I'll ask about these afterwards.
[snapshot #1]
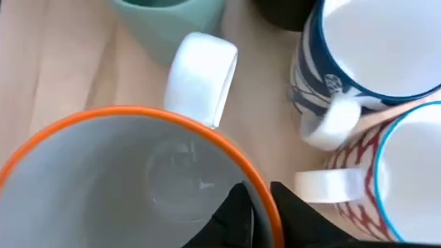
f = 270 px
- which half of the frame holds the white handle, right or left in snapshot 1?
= right
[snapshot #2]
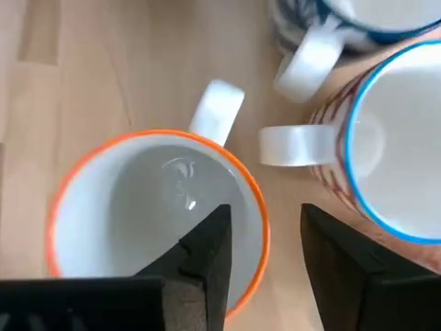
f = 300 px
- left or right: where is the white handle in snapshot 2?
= right
